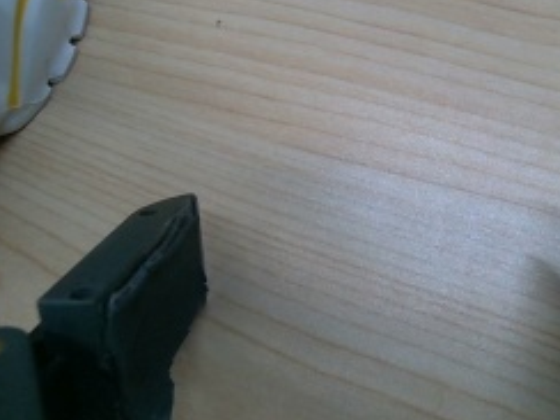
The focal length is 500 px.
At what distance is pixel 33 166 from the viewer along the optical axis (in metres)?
0.130

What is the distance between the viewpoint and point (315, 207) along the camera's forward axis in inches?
4.55

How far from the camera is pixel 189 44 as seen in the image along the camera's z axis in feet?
0.468

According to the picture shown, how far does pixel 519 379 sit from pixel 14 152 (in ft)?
0.419

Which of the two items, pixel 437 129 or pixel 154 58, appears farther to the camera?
pixel 154 58

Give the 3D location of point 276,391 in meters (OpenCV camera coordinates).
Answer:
(0.000, 0.035, 0.099)

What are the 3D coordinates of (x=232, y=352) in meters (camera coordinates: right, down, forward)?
(-0.009, 0.028, 0.104)

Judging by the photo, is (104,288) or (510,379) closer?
(104,288)

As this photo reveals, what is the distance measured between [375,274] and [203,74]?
7.2 centimetres

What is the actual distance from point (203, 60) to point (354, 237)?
0.067 metres

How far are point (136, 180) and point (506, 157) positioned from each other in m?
0.089

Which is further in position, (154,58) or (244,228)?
(154,58)

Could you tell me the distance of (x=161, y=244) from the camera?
0.253 feet

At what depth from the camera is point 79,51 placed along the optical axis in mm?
147

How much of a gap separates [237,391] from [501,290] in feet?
0.189

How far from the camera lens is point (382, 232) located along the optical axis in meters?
0.110

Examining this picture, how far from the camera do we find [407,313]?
10.2 centimetres

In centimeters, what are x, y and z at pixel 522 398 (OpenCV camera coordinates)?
(4.6, 3.6, 9.2)

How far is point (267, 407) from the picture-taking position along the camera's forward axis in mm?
98

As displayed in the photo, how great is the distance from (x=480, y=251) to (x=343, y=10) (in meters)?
0.081

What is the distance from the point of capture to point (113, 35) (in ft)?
0.485

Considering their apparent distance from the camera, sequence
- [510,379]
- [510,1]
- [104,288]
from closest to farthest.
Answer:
[104,288]
[510,379]
[510,1]

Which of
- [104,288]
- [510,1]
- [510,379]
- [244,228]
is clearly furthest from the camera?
[510,1]
